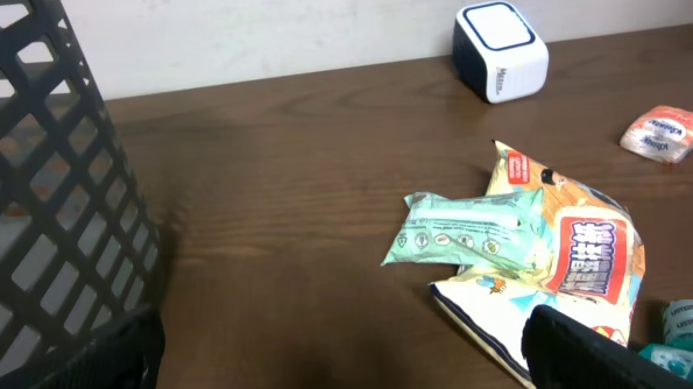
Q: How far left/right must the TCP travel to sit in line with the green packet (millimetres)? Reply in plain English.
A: Probably 106 mm right.
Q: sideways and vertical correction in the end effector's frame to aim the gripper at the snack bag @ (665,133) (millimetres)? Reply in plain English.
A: It's 320 mm right and 37 mm down.
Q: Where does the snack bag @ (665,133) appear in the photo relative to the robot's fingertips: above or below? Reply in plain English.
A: In the photo, the snack bag @ (665,133) is above the robot's fingertips.
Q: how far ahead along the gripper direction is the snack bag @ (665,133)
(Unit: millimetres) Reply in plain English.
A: 287 mm.
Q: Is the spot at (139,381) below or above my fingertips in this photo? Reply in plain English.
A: In the photo, the spot at (139,381) is below the fingertips.
